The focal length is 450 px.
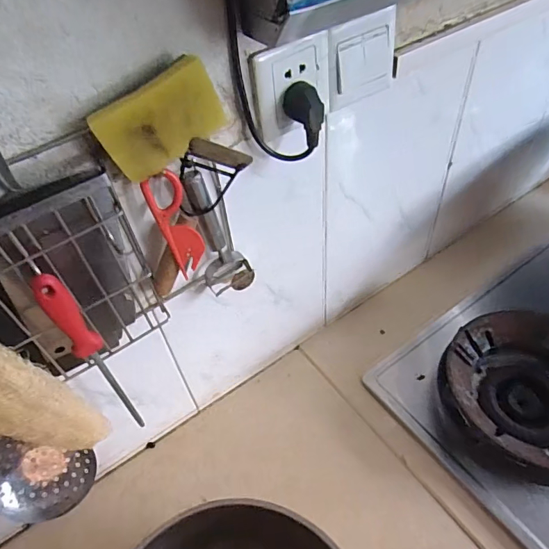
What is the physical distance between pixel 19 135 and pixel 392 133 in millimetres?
423

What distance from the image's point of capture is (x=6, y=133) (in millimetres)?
312

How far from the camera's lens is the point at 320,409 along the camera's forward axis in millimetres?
667

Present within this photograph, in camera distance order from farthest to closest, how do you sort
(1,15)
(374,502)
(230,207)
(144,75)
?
1. (374,502)
2. (230,207)
3. (144,75)
4. (1,15)

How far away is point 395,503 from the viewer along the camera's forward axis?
22.70 inches

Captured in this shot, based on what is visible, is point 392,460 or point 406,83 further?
point 392,460

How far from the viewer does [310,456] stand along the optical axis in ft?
2.073

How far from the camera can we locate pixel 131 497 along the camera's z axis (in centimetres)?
60.7

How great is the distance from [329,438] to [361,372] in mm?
116

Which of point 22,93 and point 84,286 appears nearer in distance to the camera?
point 22,93

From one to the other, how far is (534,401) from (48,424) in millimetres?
621

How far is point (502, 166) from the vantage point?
2.646 feet

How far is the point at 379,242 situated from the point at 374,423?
0.900 feet

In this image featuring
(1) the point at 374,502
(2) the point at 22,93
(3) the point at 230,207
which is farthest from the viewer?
(1) the point at 374,502

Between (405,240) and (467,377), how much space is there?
24.8 cm

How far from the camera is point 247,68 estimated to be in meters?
0.389

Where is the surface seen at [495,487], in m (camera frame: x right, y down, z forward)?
(0.283, 0.273, 0.573)

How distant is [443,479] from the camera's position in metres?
0.591

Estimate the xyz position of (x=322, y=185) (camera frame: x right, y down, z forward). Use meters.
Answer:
(0.058, -0.107, 0.543)

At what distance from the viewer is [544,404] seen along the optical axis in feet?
2.082

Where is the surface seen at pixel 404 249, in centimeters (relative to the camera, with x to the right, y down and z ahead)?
(22.8, -4.3, 78.5)

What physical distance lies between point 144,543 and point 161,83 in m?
0.461

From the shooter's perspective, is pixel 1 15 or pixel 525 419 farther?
pixel 525 419
